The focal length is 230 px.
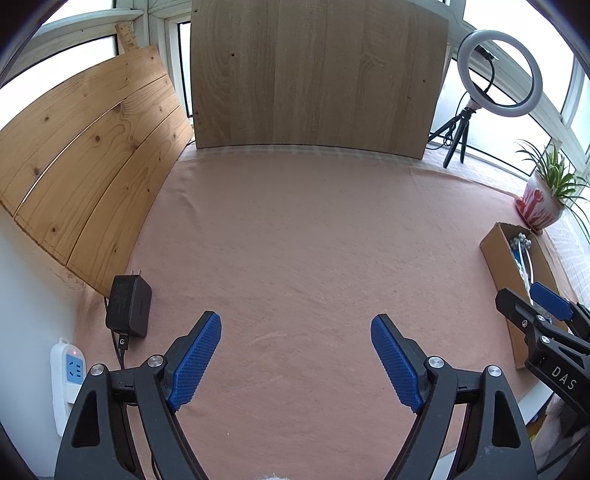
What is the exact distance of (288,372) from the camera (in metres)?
0.22

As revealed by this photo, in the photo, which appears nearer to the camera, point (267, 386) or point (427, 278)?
point (267, 386)

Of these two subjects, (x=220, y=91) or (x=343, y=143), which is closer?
(x=220, y=91)

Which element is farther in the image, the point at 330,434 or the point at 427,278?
the point at 427,278

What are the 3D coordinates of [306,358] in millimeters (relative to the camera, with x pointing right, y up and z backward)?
(12, -118, -230)

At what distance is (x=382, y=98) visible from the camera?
406mm

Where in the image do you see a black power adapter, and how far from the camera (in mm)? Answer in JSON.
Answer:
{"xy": [129, 307], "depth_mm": 201}

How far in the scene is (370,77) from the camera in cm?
37.2

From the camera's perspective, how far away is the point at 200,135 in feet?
1.46

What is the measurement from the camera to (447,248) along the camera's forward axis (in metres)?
0.35

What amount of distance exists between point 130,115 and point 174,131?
0.518 ft

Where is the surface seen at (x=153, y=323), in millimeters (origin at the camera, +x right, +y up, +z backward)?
(-178, -90, -235)

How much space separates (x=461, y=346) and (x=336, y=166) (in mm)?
406

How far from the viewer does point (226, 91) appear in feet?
1.25

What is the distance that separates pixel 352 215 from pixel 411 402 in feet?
1.09

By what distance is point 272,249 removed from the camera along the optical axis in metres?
0.31

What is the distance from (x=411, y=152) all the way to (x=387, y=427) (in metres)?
0.59

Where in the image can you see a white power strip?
[70,377]

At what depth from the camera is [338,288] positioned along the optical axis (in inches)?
11.19
